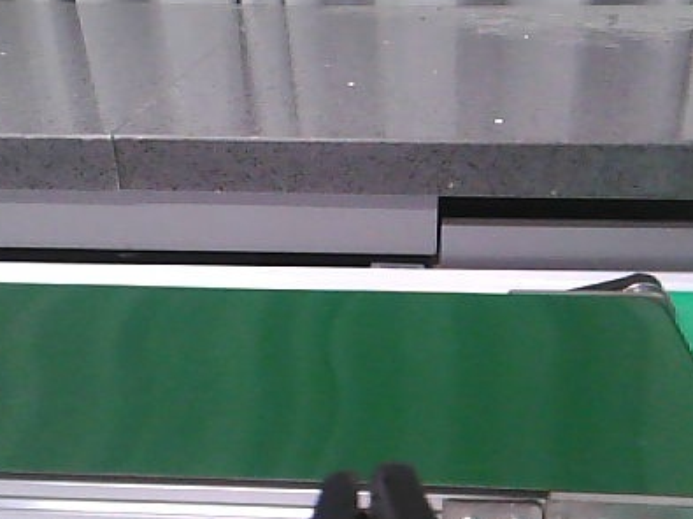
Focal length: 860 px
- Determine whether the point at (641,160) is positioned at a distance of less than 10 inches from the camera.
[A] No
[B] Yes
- A
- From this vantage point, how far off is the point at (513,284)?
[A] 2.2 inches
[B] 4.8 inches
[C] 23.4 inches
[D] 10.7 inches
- C
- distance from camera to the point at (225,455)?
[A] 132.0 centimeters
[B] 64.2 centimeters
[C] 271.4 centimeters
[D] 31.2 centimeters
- D
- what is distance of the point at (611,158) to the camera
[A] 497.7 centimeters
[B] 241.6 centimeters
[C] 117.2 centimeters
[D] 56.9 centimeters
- D
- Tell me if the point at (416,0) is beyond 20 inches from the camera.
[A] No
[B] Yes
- B
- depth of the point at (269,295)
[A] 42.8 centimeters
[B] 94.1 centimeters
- A
